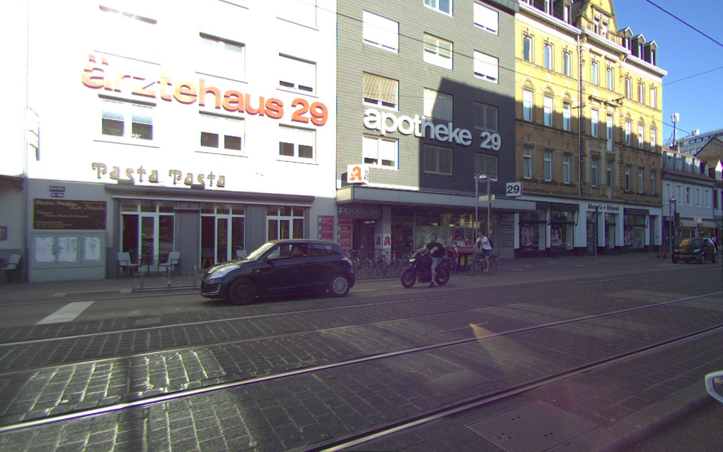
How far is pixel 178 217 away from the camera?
14.6 metres

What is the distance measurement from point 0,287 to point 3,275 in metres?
2.22

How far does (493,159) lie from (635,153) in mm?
18755

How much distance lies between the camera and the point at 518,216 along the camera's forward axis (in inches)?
1213

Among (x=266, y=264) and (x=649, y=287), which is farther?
(x=649, y=287)

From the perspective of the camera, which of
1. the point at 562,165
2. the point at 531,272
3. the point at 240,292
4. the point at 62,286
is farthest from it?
the point at 562,165

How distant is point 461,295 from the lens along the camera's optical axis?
8551mm

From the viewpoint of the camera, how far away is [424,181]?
20.8 m

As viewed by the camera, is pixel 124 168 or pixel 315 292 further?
pixel 124 168

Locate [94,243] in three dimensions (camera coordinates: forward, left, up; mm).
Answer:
(12742, 9270, -500)

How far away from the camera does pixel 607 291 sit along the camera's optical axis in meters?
9.28

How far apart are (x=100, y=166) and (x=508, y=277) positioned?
15.0 meters

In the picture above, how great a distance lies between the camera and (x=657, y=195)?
116 feet

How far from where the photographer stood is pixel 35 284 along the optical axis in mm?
11090

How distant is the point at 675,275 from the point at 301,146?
17545 mm

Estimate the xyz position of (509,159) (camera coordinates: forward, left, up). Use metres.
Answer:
(24.39, -9.56, 4.36)

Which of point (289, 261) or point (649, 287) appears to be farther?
point (649, 287)

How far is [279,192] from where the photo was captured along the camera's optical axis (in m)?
16.5

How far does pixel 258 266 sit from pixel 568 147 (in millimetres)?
27283

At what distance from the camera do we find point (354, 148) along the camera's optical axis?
60.4 ft

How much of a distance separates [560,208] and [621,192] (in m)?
7.86

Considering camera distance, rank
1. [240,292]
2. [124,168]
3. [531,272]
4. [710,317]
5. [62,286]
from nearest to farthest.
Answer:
[710,317] → [240,292] → [62,286] → [124,168] → [531,272]

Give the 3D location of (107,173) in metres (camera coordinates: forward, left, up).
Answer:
(13.39, 9.28, 1.92)
